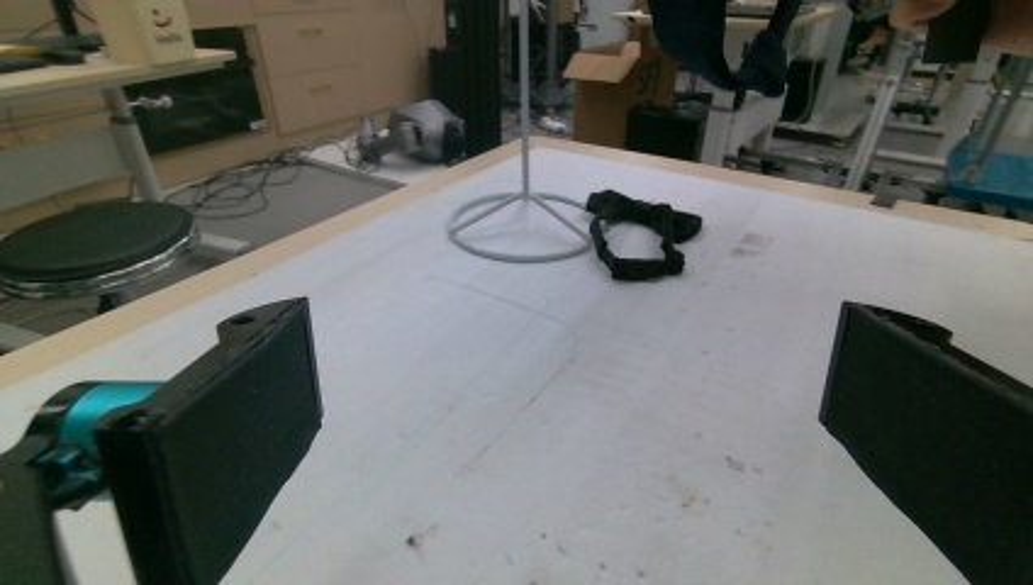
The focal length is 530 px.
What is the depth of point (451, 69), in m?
2.951
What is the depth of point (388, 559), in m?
0.205
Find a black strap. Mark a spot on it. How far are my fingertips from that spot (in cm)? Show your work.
Where the fingertips would meet: pixel (561, 327), depth: about 11.4 cm
Black strap: pixel (615, 208), depth: about 45.6 cm
Forward = object depth - fingertip depth = 45.6 - 11.4 = 34.2 cm
Right of the fingertips: about 7.5 cm
Down from the fingertips: about -8.0 cm
Total distance = sqrt(forward^2 + right^2 + down^2) = sqrt(34.2^2 + 7.5^2 + (-8.0)^2) = 35.9 cm
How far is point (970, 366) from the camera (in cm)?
6.7
